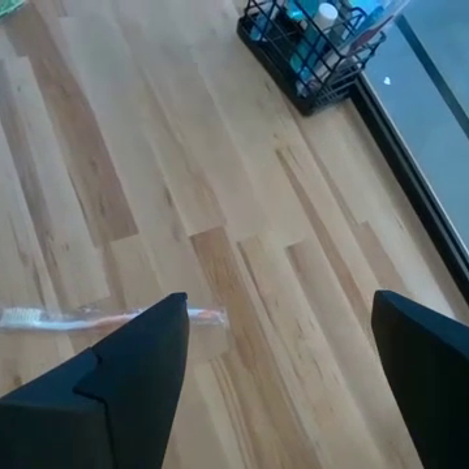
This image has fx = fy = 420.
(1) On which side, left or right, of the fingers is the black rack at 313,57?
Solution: right
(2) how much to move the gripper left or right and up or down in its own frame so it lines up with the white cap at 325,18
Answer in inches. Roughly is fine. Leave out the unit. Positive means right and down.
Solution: [3, -5]
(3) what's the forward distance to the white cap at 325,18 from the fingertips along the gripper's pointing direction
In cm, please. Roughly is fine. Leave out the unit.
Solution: 41
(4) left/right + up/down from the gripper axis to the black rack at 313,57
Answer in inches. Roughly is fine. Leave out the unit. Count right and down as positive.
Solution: [3, -3]
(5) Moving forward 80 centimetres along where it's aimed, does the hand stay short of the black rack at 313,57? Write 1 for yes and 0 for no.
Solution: 0
